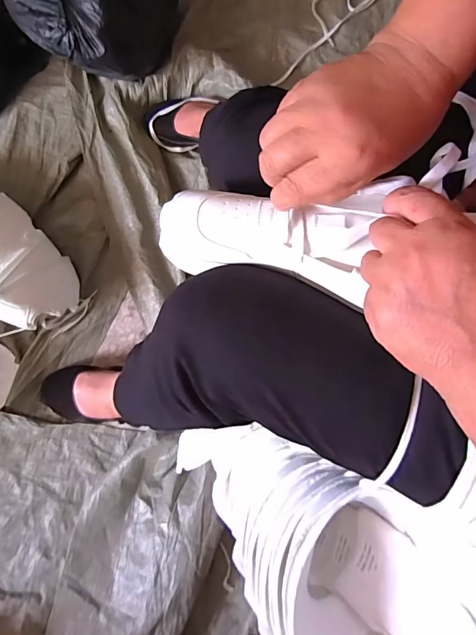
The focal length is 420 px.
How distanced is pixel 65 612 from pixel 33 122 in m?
0.870

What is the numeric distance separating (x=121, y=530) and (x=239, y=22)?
997mm

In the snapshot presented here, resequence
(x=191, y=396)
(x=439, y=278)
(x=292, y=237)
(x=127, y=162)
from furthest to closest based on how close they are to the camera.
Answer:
(x=127, y=162) > (x=191, y=396) > (x=292, y=237) > (x=439, y=278)

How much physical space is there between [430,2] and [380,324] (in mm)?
196

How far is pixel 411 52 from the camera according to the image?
23.0cm

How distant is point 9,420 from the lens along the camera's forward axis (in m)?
0.795

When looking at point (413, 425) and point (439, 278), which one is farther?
point (413, 425)

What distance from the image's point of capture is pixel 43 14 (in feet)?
1.921

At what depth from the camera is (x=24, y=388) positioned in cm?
77.6

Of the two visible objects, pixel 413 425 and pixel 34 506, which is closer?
pixel 413 425

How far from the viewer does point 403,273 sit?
0.785 feet

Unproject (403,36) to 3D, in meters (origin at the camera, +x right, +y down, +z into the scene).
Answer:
(0.102, -0.174, 0.231)

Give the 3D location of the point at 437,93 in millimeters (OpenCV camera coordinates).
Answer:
(122, -138, 237)

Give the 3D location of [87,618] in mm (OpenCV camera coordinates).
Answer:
(-236, 436, 775)

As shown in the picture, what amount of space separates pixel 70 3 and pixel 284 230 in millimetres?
591

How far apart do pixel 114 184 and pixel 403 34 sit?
0.657 metres

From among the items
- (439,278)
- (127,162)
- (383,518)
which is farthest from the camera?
(127,162)

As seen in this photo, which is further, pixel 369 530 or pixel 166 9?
pixel 166 9

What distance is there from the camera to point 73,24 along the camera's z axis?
0.587 m

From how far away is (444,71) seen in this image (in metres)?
0.231

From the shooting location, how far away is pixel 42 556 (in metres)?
0.800

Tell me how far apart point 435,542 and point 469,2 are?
42.2 centimetres

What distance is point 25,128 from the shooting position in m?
0.810
